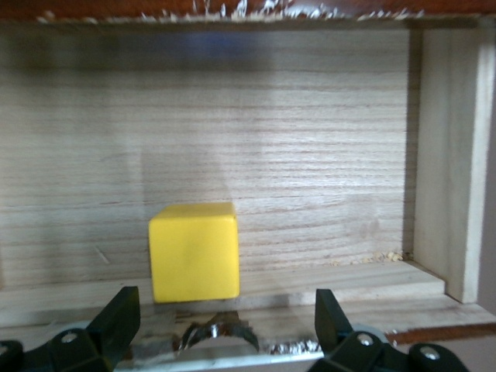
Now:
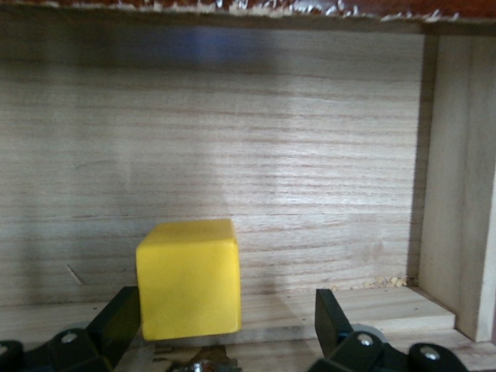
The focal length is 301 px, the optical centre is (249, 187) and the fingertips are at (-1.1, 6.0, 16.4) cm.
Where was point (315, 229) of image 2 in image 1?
[315, 209]
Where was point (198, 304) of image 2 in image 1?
[201, 273]
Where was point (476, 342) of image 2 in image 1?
[463, 304]
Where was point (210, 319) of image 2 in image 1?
[212, 285]
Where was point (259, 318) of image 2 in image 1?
[266, 287]
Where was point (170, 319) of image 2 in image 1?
[178, 285]
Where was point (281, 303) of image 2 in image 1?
[287, 276]
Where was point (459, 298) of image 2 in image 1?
[448, 267]
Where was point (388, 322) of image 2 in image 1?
[383, 289]
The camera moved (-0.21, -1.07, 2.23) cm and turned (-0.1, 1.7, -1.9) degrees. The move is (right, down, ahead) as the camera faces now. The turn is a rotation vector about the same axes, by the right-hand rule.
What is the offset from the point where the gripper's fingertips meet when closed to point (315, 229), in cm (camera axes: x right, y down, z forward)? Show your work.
Match in image 1: (315, 209)
Lens distortion: small
With the camera's turn undone = (315, 209) rotated by (0.1, -1.7, 1.9) degrees = (305, 210)
Disparity in y = 210 - 229 = -19 px
Pixels from centre = 210 - 187 = 23 px
Depth = (focal length * move down - pixels from centre * move ahead) / disparity = (301 * (-1.07) - 23 * 2.23) / (-19) = (-322.07 - 51.29) / (-19) = -373.36 / (-19) = 19.7 cm
Right of the camera = (x - centre x) * depth / focal length = (315 - 249) * 19.7 / 301 = 4.3 cm
Down from the camera = (y - centre y) * depth / focal length = (229 - 187) * 19.7 / 301 = 2.7 cm
Offset = (right, down, depth) - fingertips = (4.3, 2.7, 19.7) - (-1.1, 6.0, 16.4) = (5.4, -3.3, 3.3) cm
Would closing now pinch that exact spot? no
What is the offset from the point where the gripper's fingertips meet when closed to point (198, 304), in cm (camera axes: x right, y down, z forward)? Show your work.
Match in image 1: (201, 273)
Lens distortion: small
With the camera's turn undone = (201, 273) rotated by (0.1, -1.7, 1.9) degrees = (189, 271)
Disparity in y = 271 - 304 = -33 px
Pixels from centre = 271 - 187 = 84 px
Depth = (focal length * move down - pixels from centre * move ahead) / disparity = (301 * (-1.07) - 84 * 2.23) / (-33) = (-322.07 - 187.32) / (-33) = -509.39 / (-33) = 15.4 cm
Right of the camera = (x - centre x) * depth / focal length = (198 - 249) * 15.4 / 301 = -2.6 cm
Down from the camera = (y - centre y) * depth / focal length = (304 - 187) * 15.4 / 301 = 6.0 cm
Offset = (right, down, depth) - fingertips = (-2.6, 6.0, 15.4) - (-1.1, 6.0, 16.4) = (-1.5, 0.0, -1.0) cm
Would closing now pinch that exact spot? yes
